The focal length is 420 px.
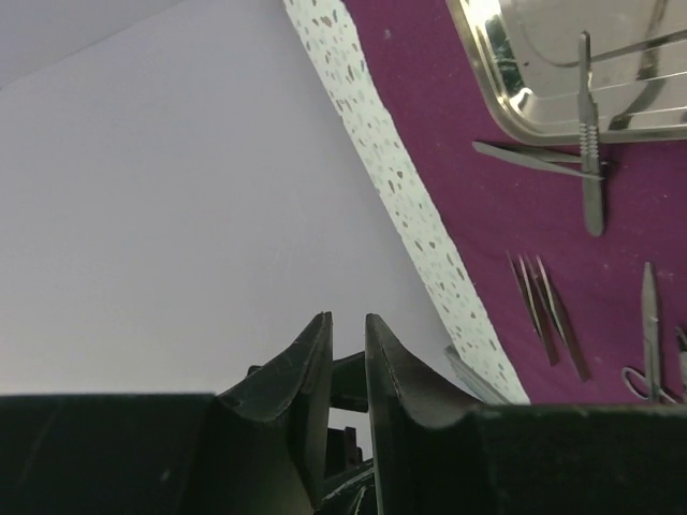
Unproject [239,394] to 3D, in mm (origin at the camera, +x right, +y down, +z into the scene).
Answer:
(-20, 23, 75)

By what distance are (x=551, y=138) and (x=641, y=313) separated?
0.123 metres

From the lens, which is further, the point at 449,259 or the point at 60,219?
the point at 60,219

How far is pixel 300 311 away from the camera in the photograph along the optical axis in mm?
744

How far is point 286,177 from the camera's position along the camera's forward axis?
0.678 meters

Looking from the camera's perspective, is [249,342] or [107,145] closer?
[107,145]

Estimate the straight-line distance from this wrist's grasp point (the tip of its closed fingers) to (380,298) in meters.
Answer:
0.634

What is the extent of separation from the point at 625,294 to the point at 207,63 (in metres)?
0.601

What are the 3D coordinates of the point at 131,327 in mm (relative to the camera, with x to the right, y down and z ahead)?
(-354, 102, 672)

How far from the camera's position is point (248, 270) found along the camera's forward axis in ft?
2.298

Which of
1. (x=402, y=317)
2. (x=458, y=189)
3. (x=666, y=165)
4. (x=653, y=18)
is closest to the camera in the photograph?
(x=653, y=18)

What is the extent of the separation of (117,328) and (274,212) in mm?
310

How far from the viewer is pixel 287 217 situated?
69.5 cm

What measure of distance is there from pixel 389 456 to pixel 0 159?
715 millimetres

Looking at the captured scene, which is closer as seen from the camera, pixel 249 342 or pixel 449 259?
pixel 449 259

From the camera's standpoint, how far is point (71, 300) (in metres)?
0.637

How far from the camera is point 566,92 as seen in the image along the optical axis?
0.217m

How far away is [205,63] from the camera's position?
60.8 centimetres

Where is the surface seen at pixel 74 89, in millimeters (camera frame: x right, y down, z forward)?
(-381, -240, 572)

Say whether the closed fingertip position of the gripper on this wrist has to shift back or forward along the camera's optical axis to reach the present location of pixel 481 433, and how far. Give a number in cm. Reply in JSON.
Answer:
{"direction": "back", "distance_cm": 11.6}

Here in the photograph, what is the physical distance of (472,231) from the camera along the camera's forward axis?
1.360 feet

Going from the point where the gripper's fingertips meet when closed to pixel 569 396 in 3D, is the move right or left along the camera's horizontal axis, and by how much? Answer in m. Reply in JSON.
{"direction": "right", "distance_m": 0.019}

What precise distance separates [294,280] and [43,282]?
0.375 m

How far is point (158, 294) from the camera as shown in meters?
0.670

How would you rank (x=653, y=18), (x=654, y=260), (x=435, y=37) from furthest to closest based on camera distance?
(x=435, y=37), (x=654, y=260), (x=653, y=18)

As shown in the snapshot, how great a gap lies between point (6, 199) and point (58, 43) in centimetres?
22.5

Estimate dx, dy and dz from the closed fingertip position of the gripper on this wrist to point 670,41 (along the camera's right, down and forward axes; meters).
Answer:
(0.123, -0.103, 0.010)
